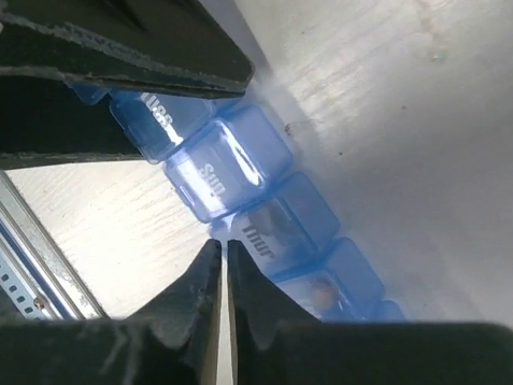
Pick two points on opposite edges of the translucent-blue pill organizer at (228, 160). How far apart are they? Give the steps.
Actual size ≈ 4.2 cm
Edge pixels: (209, 230), (291, 152)
Size in pixels = √((291 − 209)² + (230 − 152)²) = 113 px
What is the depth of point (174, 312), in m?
0.08
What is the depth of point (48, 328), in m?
0.04
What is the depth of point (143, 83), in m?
0.11
